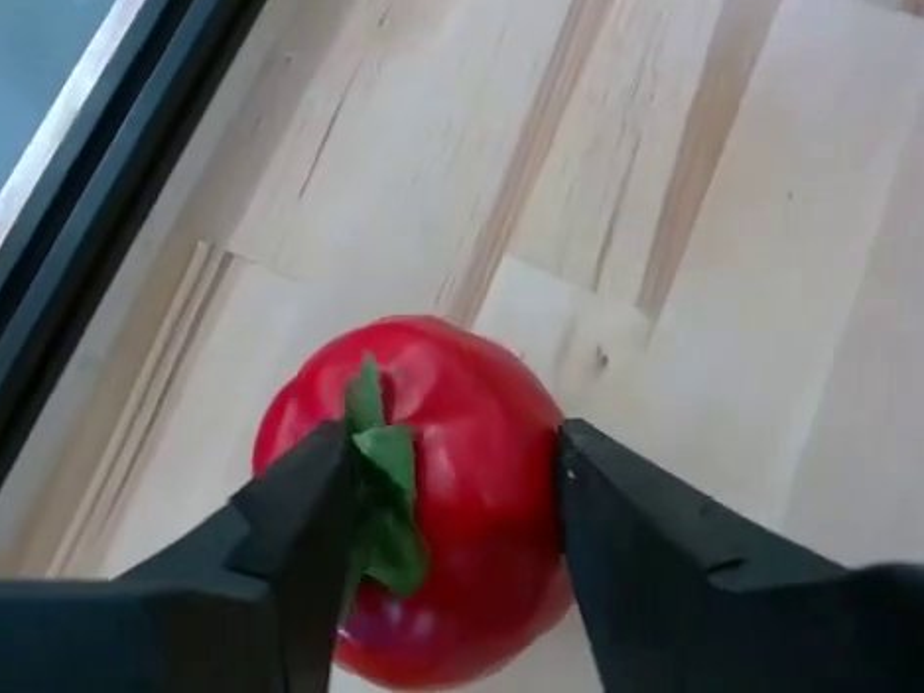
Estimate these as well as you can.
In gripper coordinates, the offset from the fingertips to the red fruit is 0 in to the left, 1 in down and 1 in back.
